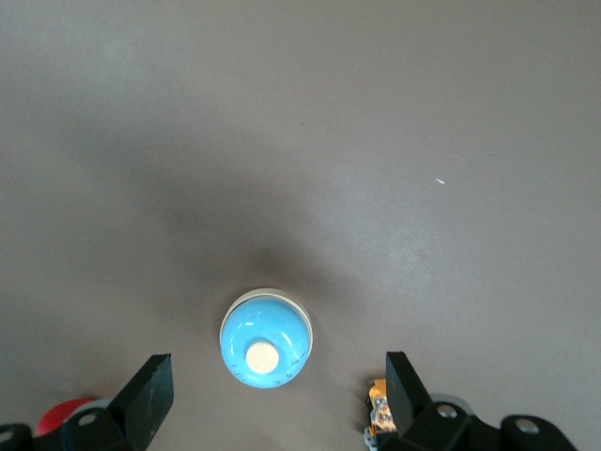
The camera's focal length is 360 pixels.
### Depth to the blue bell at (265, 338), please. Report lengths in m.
About 0.22 m from the camera.

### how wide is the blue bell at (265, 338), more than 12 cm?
Nope

